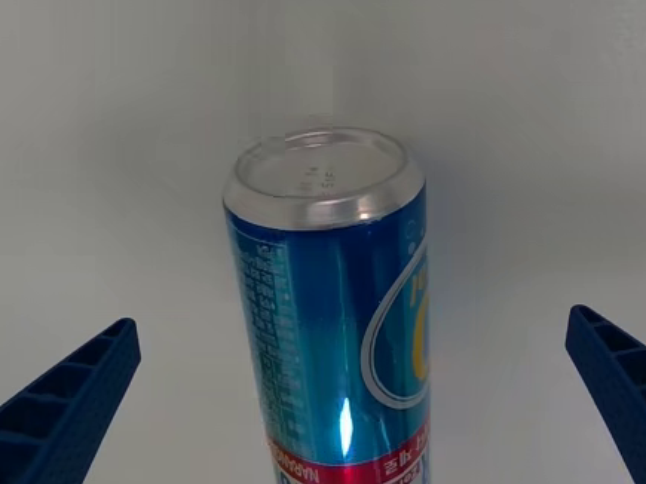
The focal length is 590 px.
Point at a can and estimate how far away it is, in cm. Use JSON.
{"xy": [330, 257], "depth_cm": 13.3}
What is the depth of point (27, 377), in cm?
27.3
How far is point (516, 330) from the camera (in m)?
0.185
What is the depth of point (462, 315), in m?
0.189
